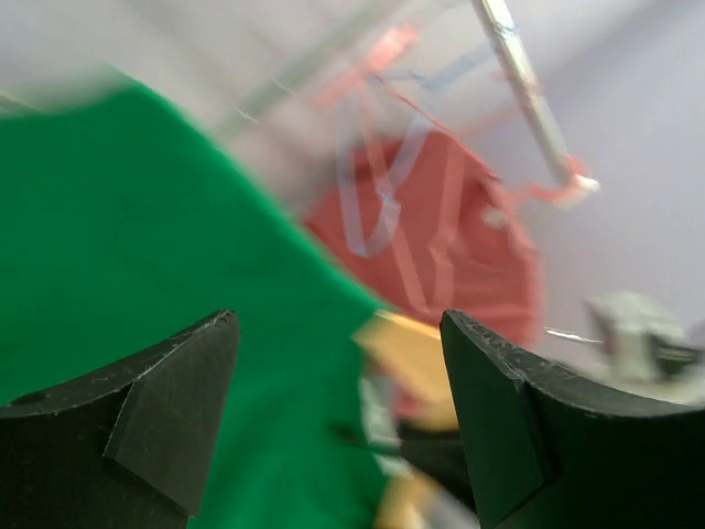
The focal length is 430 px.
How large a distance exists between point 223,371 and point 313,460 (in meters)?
0.197

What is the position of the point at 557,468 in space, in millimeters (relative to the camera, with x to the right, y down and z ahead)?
(32, 31, 67)

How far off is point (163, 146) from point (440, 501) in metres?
0.272

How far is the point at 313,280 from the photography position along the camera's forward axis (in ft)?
0.819

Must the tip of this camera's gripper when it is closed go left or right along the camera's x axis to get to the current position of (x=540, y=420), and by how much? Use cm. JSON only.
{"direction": "right", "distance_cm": 3.7}

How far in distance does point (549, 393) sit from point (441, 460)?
0.703 feet

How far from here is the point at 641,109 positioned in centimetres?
76.6

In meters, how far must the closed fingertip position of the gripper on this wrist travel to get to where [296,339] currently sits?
0.120

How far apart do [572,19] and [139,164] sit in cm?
84.3

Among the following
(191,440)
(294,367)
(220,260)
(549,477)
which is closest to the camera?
(549,477)

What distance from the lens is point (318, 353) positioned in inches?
10.52

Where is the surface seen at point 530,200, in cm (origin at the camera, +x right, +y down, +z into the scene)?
(28.9, -11.7, 70.9)

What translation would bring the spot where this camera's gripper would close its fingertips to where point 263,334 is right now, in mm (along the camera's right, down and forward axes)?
(-49, 22, 110)

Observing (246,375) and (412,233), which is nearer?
(246,375)

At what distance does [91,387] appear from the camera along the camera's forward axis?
81mm

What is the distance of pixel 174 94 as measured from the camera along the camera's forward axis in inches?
24.62

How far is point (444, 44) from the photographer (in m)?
0.723

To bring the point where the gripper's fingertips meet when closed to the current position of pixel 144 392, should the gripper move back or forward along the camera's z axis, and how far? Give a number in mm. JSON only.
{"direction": "back", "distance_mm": 65}

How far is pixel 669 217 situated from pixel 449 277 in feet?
1.238

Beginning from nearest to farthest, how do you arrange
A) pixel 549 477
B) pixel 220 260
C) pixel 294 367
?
pixel 549 477 → pixel 220 260 → pixel 294 367

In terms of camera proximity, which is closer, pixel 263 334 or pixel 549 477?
pixel 549 477

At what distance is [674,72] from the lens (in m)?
0.749

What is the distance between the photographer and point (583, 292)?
75.8cm

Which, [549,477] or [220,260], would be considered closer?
[549,477]

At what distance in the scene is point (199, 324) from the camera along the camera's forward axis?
0.125 meters

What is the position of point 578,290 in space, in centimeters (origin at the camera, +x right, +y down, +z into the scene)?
(39.7, 3.5, 76.2)

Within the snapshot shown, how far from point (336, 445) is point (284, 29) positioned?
1.844ft
